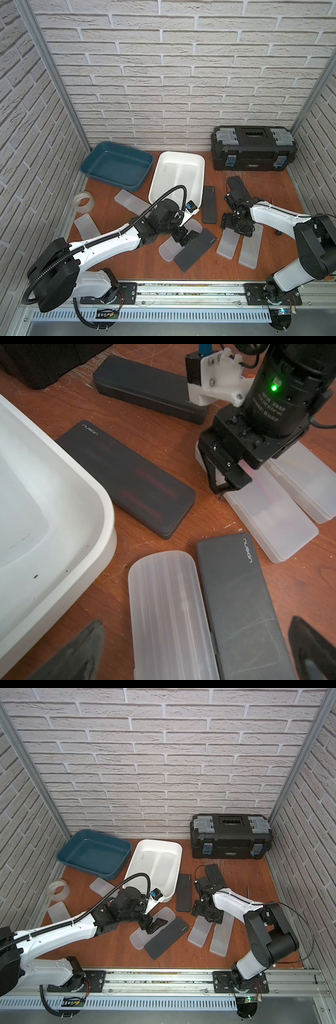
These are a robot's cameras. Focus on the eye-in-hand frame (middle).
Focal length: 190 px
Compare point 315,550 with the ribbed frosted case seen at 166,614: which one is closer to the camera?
The ribbed frosted case seen at 166,614.

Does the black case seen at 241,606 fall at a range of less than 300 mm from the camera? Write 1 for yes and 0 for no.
1

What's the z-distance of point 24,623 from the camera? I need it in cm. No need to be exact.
14 cm.

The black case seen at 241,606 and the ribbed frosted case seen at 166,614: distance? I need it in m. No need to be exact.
0.08 m.

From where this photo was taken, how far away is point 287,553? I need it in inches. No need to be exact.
8 in.

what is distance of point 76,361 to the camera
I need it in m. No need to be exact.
0.39 m.

